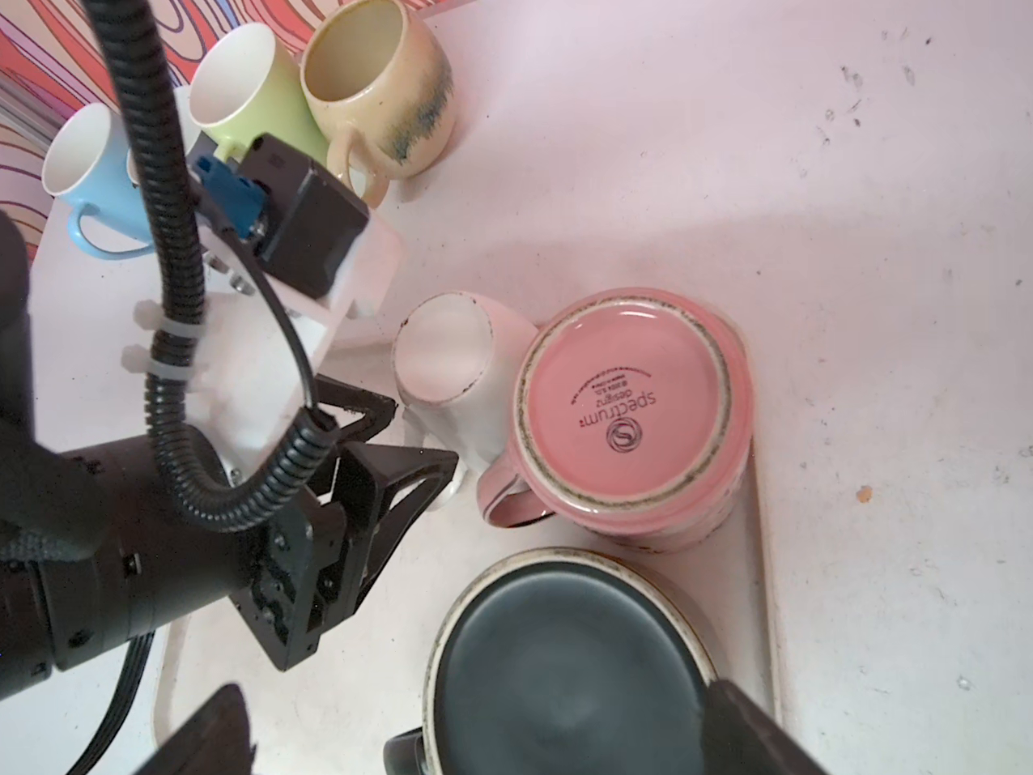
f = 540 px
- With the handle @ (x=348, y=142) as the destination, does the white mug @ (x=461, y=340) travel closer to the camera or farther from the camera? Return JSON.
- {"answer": "farther"}
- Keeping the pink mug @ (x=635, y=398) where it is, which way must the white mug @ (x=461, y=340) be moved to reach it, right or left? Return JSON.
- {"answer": "right"}
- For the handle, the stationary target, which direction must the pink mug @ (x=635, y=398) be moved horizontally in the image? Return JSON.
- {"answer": "left"}
